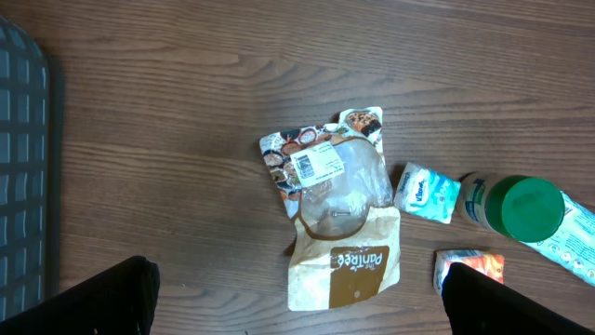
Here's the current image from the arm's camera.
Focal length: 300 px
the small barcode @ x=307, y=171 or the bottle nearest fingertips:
The small barcode.
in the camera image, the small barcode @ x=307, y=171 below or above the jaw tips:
Above.
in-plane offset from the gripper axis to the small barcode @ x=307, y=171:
Right 0.4 inches / down 2.8 inches.
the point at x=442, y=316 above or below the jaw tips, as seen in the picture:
Below.
